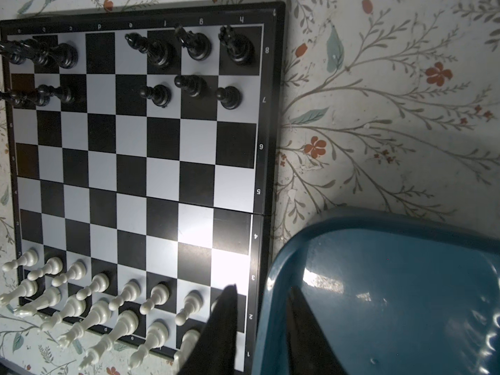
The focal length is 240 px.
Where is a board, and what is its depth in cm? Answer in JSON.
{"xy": [156, 163], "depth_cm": 19.8}
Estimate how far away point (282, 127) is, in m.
0.185
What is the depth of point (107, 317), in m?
0.223
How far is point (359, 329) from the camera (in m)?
0.181
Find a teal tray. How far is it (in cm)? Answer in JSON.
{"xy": [448, 306], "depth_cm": 16.3}
